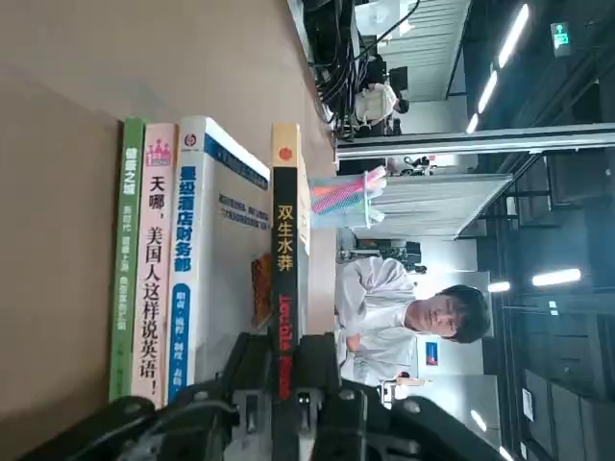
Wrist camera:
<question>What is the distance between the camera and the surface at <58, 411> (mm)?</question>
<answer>approximately 146 mm</answer>
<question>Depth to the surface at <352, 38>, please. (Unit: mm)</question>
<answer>approximately 699 mm</answer>
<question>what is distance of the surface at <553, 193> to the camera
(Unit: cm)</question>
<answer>approximately 435.3 cm</answer>
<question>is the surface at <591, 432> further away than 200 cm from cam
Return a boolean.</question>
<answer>true</answer>
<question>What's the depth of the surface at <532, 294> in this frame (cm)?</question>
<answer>approximately 534.0 cm</answer>
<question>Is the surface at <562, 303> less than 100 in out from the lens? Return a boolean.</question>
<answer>false</answer>
